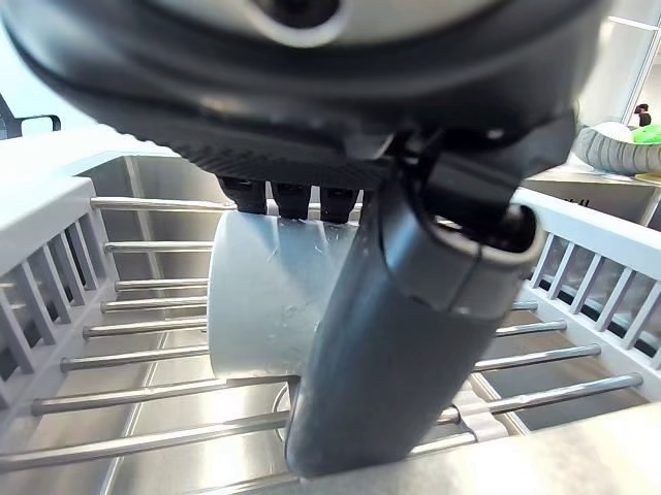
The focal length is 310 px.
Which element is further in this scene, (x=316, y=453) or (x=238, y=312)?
(x=238, y=312)

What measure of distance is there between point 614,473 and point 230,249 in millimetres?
140

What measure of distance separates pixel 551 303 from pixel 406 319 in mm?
221

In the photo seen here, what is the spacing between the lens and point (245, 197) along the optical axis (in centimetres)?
12.2

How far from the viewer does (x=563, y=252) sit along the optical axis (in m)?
0.227

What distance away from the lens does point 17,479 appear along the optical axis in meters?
0.117

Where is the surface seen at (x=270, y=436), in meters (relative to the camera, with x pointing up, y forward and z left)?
(-0.093, 0.167, 0.039)

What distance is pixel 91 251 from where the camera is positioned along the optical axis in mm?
207

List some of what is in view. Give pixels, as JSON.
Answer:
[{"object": "grey cup", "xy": [271, 298]}]

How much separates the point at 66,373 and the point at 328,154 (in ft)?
0.645

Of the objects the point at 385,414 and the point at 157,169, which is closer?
the point at 385,414

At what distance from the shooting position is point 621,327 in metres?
0.195

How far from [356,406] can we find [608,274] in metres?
0.209

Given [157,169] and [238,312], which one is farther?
[157,169]

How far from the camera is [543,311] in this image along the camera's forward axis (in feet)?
0.774

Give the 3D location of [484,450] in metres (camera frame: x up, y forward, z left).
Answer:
(-0.052, 0.086, -0.038)

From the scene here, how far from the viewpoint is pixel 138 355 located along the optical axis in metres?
0.164

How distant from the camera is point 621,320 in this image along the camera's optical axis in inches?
7.66
